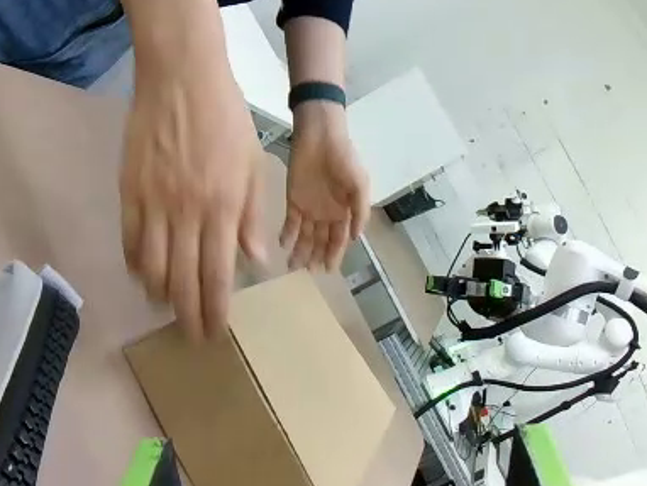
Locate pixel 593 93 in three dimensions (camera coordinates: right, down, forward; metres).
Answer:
(1.491, -0.823, 3.094)

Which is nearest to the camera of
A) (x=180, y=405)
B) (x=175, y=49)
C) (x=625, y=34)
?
(x=175, y=49)

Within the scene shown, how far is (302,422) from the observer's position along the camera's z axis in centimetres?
43.9

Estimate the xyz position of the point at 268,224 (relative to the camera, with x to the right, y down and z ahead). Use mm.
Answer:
(-79, -27, 875)

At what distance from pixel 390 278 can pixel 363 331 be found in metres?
1.064

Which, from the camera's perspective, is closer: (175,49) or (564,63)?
(175,49)

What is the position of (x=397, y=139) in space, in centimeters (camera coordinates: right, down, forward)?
(27.7, -38.6, 226.1)

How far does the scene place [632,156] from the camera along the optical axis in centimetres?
306.7

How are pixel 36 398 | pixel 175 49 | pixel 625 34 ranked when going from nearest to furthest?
1. pixel 36 398
2. pixel 175 49
3. pixel 625 34

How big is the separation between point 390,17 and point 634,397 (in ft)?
8.261

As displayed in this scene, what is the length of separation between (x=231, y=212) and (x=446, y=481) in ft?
6.693

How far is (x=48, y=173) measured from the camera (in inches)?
17.59

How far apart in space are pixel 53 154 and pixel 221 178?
20.4 cm

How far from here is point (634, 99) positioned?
304.8 centimetres

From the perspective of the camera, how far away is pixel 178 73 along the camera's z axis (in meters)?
0.339

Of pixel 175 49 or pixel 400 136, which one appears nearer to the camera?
pixel 175 49

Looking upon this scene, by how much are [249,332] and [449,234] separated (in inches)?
117.30

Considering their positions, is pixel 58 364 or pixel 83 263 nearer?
pixel 58 364

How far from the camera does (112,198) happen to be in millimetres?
518

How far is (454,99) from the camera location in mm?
3270

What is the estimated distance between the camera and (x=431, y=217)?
333.7cm

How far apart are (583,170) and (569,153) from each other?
0.118 meters

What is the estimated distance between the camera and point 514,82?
3184 mm
